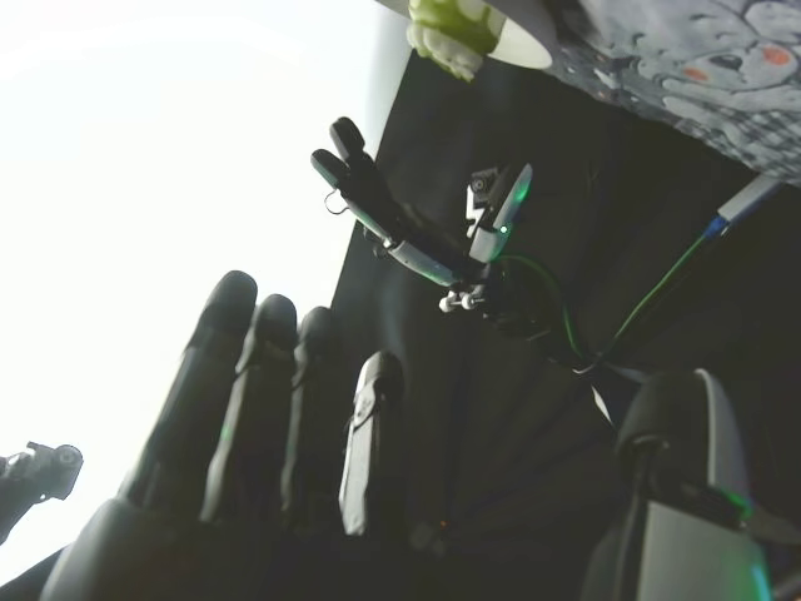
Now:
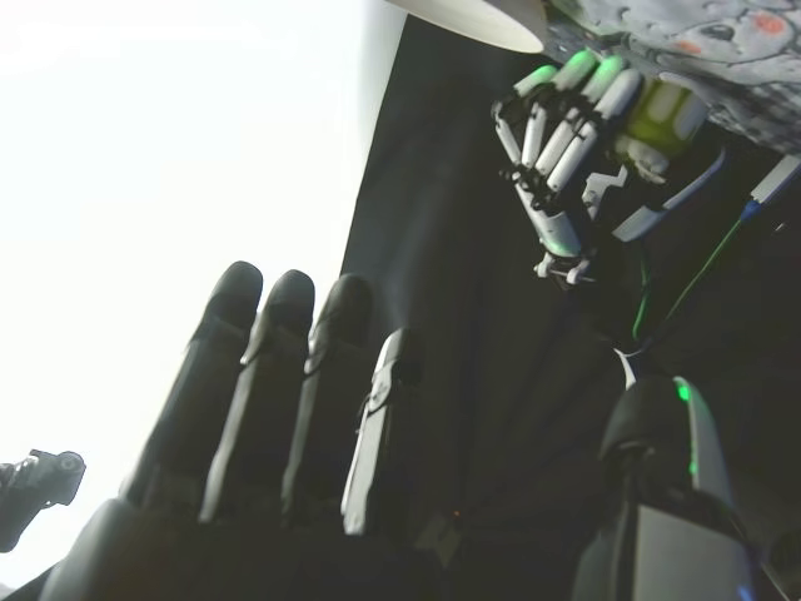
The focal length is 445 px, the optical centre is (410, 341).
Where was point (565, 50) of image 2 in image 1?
[572, 72]
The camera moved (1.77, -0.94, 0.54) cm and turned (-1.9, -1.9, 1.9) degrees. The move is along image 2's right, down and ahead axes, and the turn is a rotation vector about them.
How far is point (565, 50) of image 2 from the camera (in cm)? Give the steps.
In image 1: (572, 72)
Lens distortion: too large to triangulate
Depth by eye ≈ 39.4 cm
